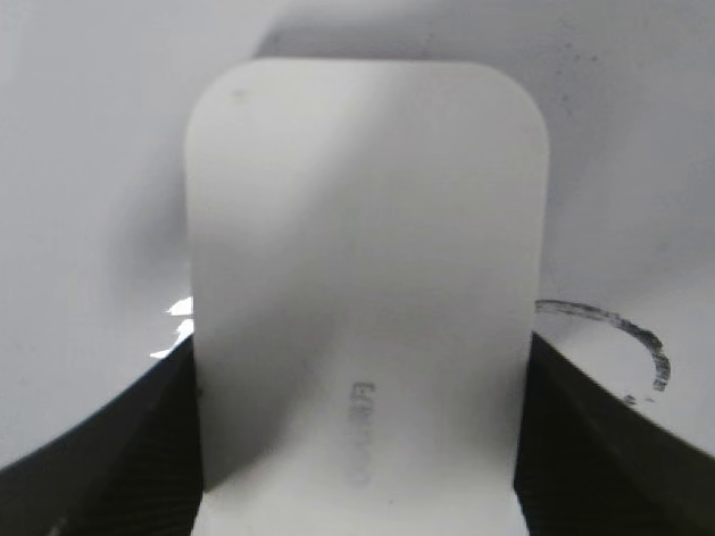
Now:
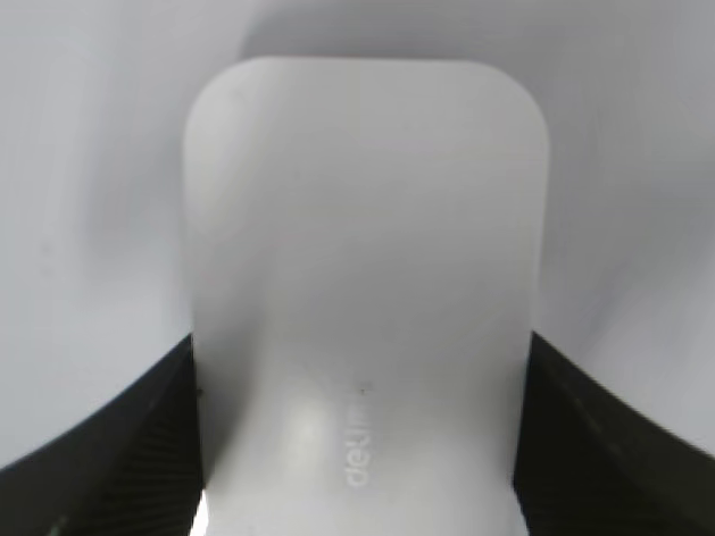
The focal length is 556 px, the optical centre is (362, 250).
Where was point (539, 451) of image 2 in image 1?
on the gripper
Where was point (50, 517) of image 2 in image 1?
on the gripper
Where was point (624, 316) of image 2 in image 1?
out of view
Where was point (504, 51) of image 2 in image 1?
out of view
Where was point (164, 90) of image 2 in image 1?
out of view
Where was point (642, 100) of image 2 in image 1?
out of view
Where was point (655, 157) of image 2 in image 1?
out of view
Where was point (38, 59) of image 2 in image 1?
out of view
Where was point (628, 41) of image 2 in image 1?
out of view
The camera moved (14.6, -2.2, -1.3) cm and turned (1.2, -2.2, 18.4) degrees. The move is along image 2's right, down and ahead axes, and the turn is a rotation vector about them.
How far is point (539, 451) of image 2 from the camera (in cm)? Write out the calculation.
In image 1: it moves with the camera, so can't triangulate
Depth ≈ 9.6 cm
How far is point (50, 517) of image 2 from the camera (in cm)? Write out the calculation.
In image 1: it moves with the camera, so can't triangulate
Depth ≈ 6.0 cm
